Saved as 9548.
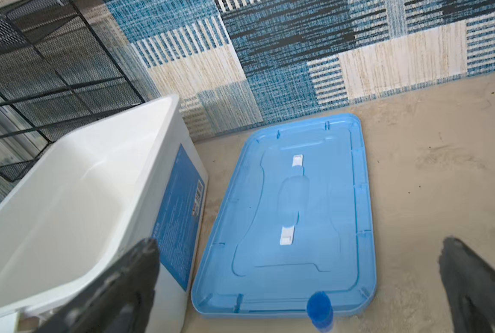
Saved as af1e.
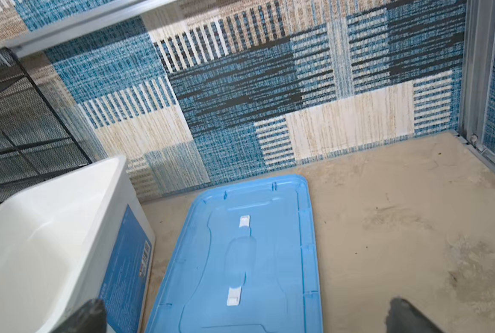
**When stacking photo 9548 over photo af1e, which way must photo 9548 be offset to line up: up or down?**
Down.

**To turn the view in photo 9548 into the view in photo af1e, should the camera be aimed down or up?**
Up.

